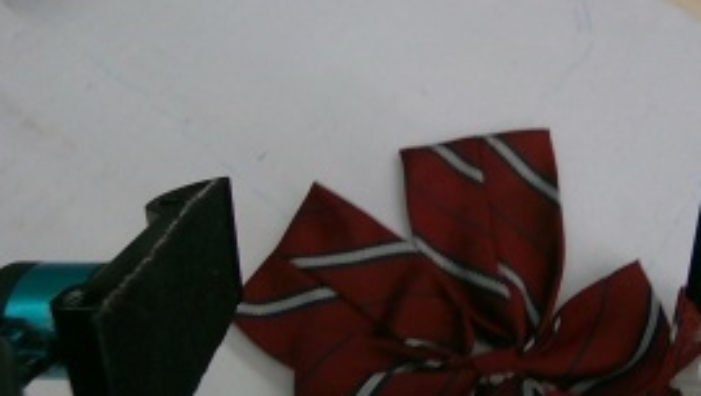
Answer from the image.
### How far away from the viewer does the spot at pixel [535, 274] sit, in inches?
about 8.0 inches

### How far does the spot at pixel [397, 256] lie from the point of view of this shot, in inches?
about 8.2 inches

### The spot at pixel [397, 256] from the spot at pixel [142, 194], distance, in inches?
about 4.2 inches

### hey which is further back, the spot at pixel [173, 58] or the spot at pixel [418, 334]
the spot at pixel [173, 58]

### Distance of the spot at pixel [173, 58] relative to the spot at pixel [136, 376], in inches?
about 8.7 inches

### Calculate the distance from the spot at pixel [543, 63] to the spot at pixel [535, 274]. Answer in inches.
about 4.2 inches

